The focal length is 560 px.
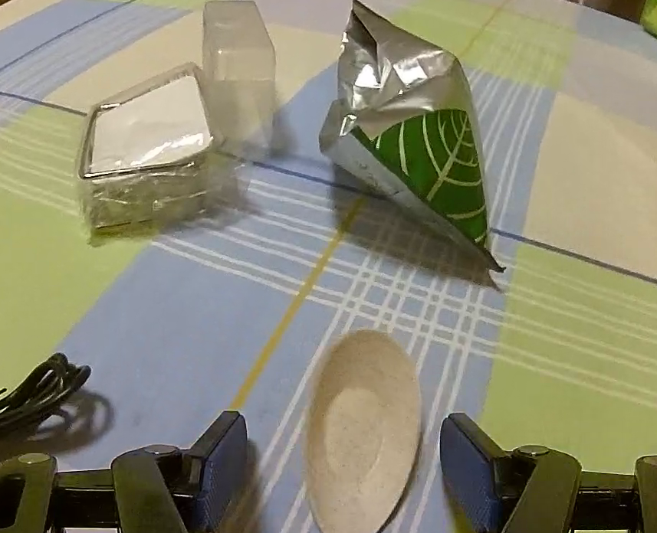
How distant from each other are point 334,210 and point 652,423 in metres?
0.158

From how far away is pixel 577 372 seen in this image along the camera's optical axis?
19.5cm

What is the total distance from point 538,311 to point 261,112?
0.503 ft

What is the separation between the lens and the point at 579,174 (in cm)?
29.1

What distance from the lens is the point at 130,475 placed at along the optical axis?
8.7cm

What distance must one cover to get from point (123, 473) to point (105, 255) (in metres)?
0.151

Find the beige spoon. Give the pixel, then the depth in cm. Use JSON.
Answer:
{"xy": [363, 440], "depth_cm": 14.7}

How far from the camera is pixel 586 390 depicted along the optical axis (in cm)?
18.9

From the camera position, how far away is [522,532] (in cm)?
6.9

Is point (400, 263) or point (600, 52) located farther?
point (600, 52)

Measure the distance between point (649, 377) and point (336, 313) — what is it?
0.125 m

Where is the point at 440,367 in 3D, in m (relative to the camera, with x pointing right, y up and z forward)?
(0.039, -0.035, 0.194)

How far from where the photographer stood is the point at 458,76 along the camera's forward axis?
251 mm

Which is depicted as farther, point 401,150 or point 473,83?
point 473,83

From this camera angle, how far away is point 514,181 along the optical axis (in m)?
0.279

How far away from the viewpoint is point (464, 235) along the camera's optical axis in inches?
8.46

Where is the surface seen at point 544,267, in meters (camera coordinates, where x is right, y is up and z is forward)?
(0.093, 0.000, 0.235)
